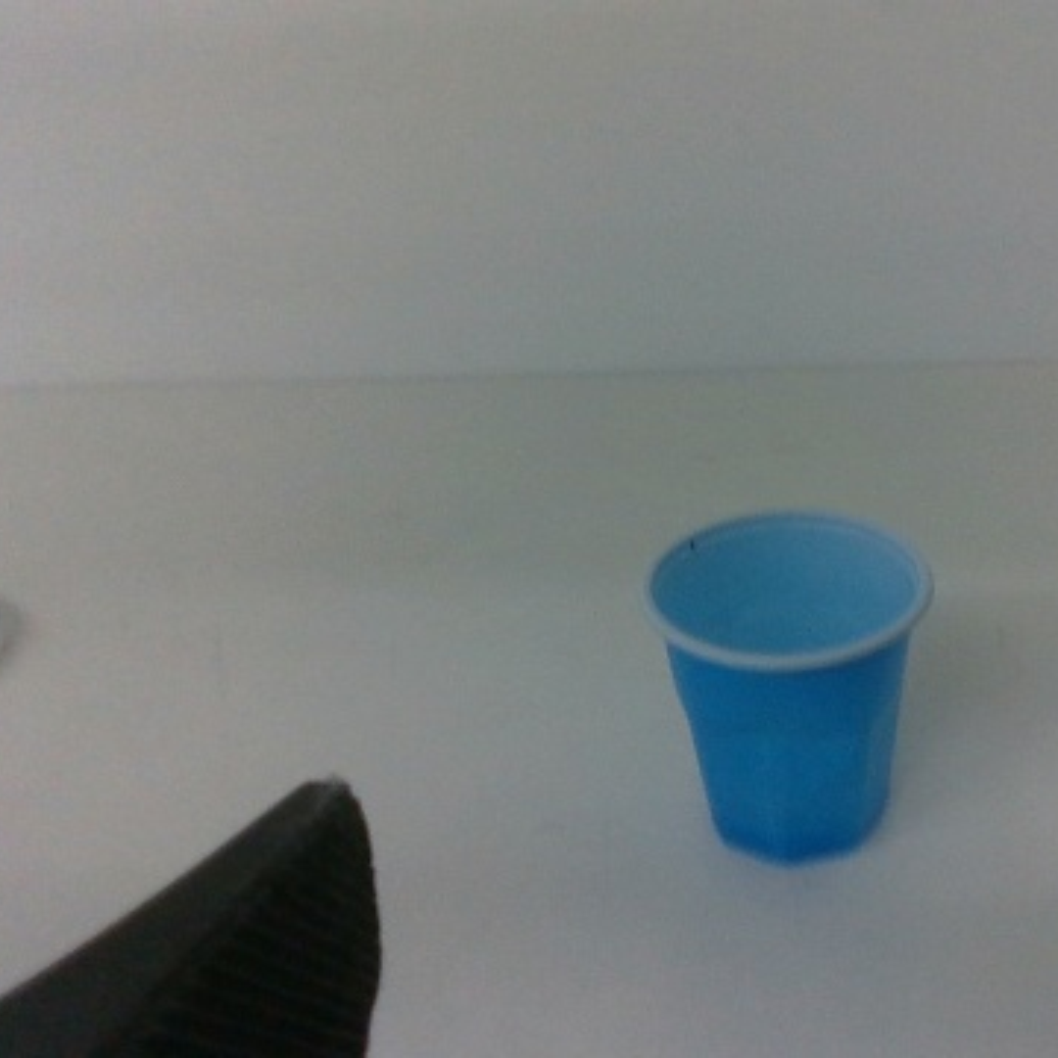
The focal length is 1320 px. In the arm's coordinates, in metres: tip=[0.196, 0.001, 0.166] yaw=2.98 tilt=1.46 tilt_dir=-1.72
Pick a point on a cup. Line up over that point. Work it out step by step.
Cup: at (789, 589)
Spot straight below the gripper: below the image
Error right in the image: about 0.010 m
Error up in the image: about 0.219 m
Image right, in the arm's axes = (cos(yaw), sin(yaw)) = (cos(2.98), sin(2.98)) = (-0.987, 0.161)
Image up, in the arm's axes = (-sin(yaw), cos(yaw)) = (-0.161, -0.987)
Move = error right * image right + error up * image up = 0.010 * (-0.987, 0.161) + 0.219 * (-0.161, -0.987) = (-0.045, -0.215) m
Goal = tip + move = (0.196, 0.001) + (-0.045, -0.215) = (0.151, -0.214) m
Distance to move = sqrt((-0.045)^2 + (-0.215)^2) = 0.220 m
Lined up before the move (within 0.02 m)? 0.220 >= 0.02, so no
